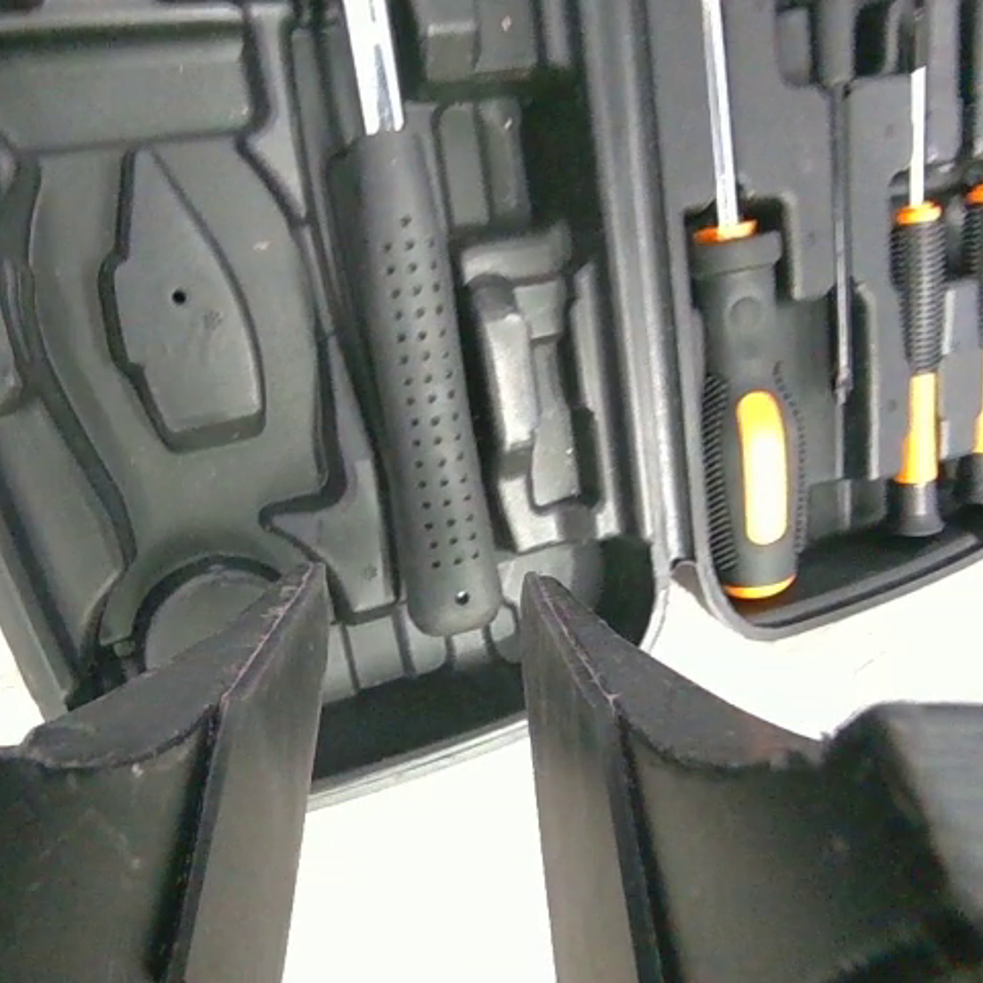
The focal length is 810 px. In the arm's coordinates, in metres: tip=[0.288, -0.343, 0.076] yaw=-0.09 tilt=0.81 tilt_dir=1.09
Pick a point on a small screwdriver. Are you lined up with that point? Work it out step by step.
Small screwdriver: pixel (752, 451)
Where the gripper would land if lowered straight down: (364, 547)
Error right in the image ≈ 0.096 m
Error up in the image ≈ 0.021 m
Image right, in the arm's axes = (cos(yaw), sin(yaw)) = (cos(-0.09), sin(-0.09)) = (0.996, -0.090)
Image up, in the arm's axes = (-sin(yaw), cos(yaw)) = (0.090, 0.996)
Move = error right × image right + error up × image up = 0.096 × (0.996, -0.090) + 0.021 × (0.090, 0.996) = (0.098, 0.012) m
New position = tip + move = (0.288, -0.343) + (0.098, 0.012) = (0.386, -0.331) m
Length of the move = √(0.098² + 0.012²) = 0.099 m
Lined up (within 0.02 m)? 0.099 ≥ 0.02, so no
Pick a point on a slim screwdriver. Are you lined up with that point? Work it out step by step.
Slim screwdriver: pixel (402, 254)
Where the gripper would land if lowered straight down: (364, 547)
Error right in the image ≈ 0.004 m
Error up in the image ≈ 0.064 m
Image right, in the arm's axes = (cos(yaw), sin(yaw)) = (cos(-0.09), sin(-0.09)) = (0.996, -0.090)
Image up, in the arm's axes = (-sin(yaw), cos(yaw)) = (0.090, 0.996)
Move = error right × image right + error up × image up = 0.004 × (0.996, -0.090) + 0.064 × (0.090, 0.996) = (0.010, 0.063) m
New position = tip + move = (0.288, -0.343) + (0.010, 0.063) = (0.298, -0.280) m
Length of the move = √(0.010² + 0.063²) = 0.064 m
Lined up (within 0.02 m)? 0.064 ≥ 0.02, so no
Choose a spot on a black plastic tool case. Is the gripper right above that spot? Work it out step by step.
Black plastic tool case: pixel (119, 214)
Where the gripper would land if lowered straight down: (364, 547)
Error right in the image ≈ -0.049 m
Error up in the image ≈ 0.070 m
Image right, in the arm's axes = (cos(yaw), sin(yaw)) = (cos(-0.09), sin(-0.09)) = (0.996, -0.090)
Image up, in the arm's axes = (-sin(yaw), cos(yaw)) = (0.090, 0.996)
Move = error right × image right + error up × image up = -0.049 × (0.996, -0.090) + 0.070 × (0.090, 0.996) = (-0.043, 0.074) m
New position = tip + move = (0.288, -0.343) + (-0.043, 0.074) = (0.245, -0.269) m
Length of the move = √((-0.043)² + 0.074²) = 0.086 m
Lined up (within 0.02 m)? 0.086 ≥ 0.02, so no
